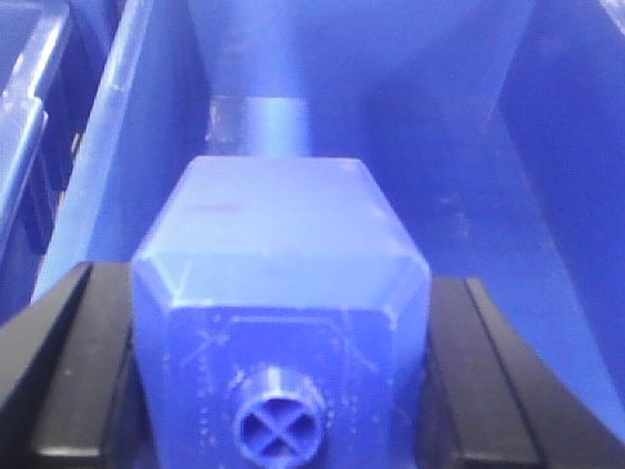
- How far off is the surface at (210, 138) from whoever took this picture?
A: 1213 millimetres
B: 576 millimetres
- B: 576 millimetres
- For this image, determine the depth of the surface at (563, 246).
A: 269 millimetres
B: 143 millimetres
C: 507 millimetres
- C: 507 millimetres
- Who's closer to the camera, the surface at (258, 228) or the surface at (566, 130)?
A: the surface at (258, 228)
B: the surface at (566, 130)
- A: the surface at (258, 228)
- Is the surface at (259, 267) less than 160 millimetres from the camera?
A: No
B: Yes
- B: Yes
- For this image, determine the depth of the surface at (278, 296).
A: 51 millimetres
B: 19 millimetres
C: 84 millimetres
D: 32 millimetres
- C: 84 millimetres
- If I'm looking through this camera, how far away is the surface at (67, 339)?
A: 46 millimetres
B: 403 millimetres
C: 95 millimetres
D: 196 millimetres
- C: 95 millimetres
